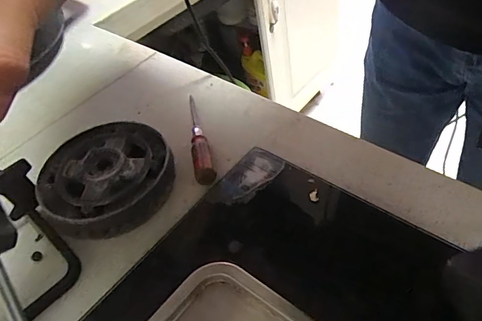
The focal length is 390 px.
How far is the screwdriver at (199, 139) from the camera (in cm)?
44.4
